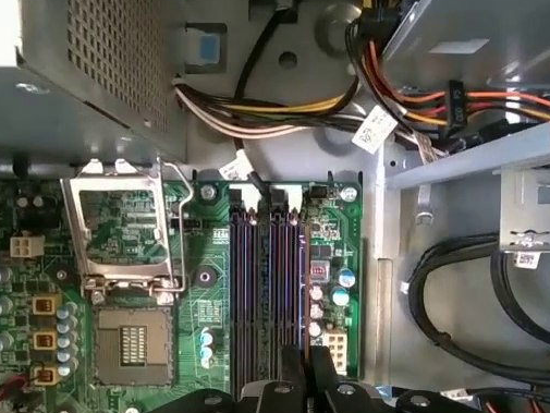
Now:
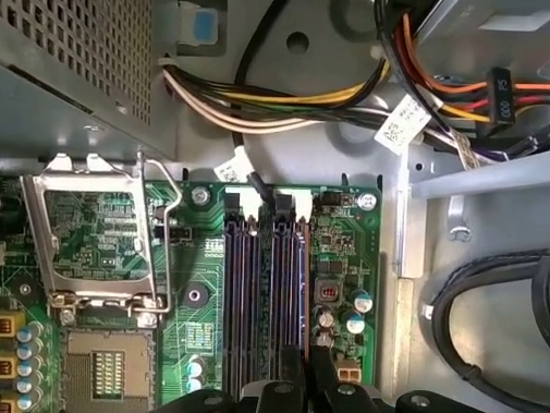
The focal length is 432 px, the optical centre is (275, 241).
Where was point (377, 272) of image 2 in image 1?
[360, 254]
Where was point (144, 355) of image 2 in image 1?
[163, 328]
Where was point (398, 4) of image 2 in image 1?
[364, 34]
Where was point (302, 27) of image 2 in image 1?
[291, 47]
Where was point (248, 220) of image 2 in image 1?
[249, 212]
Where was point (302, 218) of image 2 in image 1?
[294, 209]
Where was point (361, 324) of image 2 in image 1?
[345, 297]
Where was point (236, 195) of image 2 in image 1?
[238, 191]
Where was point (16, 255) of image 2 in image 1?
[53, 246]
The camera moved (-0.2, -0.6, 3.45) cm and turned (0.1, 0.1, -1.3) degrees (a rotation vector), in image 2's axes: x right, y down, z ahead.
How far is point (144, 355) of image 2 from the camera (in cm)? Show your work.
In image 1: (163, 328)
Lens distortion: small
With the camera's turn undone = (163, 328) rotated by (-0.1, -0.1, 1.3) degrees = (160, 326)
Shift in y = 326 − 355 = -29 px
Pixels from centre = 326 − 241 = 85 px
Depth = (focal length × move down − pixels from centre × move ahead) / shift = (432 × (-0.6) − 85 × 3.45) / (-29) = (-259.2 − 293.25) / (-29) = -552.45 / (-29) = 19.1 cm
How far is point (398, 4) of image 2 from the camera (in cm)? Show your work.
In image 1: (364, 34)
Lens distortion: small
With the camera's turn undone = (364, 34) rotated by (-0.1, -0.1, 1.3) degrees = (368, 37)
Shift in y = 37 − 4 = 33 px
Pixels from centre = 37 − 241 = -204 px
Depth = (focal length × move down − pixels from centre × move ahead) / shift = (432 × (-0.6) − (-204) × 3.45) / 33 = (-259.2 − (-703.8)) / 33 = 444.6 / 33 = 13.5 cm
